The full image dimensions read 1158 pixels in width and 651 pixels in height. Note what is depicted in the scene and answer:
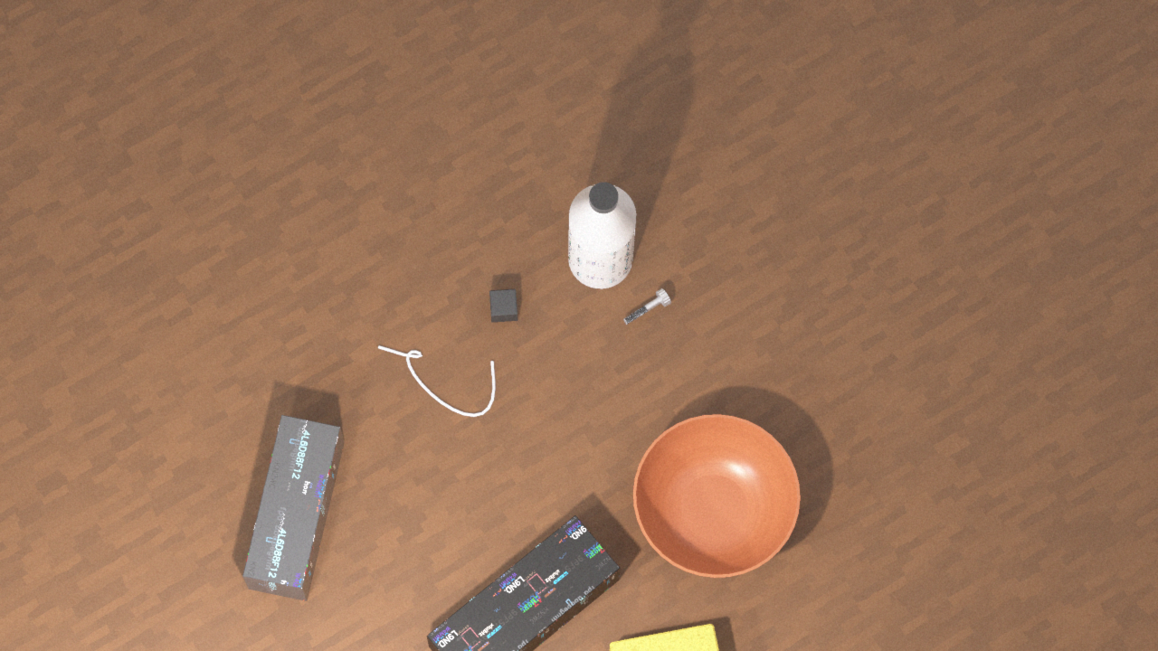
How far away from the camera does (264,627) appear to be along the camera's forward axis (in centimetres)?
341.7

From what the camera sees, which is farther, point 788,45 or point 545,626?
point 788,45

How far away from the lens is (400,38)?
3.597 meters

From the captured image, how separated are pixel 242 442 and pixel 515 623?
36.5cm

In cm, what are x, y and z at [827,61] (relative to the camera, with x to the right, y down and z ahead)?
(27.4, -29.1, 359.4)

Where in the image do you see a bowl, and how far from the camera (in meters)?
[716, 495], 3.455 meters

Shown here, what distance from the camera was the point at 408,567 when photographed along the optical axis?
3.436 m

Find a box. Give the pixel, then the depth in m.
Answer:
(532, 596), 3.360 m

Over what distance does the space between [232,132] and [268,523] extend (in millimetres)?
462

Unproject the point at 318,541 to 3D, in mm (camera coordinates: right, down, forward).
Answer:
(-273, 227, 3420)

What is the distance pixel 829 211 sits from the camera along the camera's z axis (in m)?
3.547

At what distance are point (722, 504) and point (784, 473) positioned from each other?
0.079 metres

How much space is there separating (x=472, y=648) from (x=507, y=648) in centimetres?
3.5

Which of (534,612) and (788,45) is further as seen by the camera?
(788,45)

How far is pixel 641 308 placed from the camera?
3.503 m

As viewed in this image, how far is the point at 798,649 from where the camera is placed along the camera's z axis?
3.416 meters

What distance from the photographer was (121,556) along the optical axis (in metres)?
3.436

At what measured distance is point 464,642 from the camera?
334.6 cm
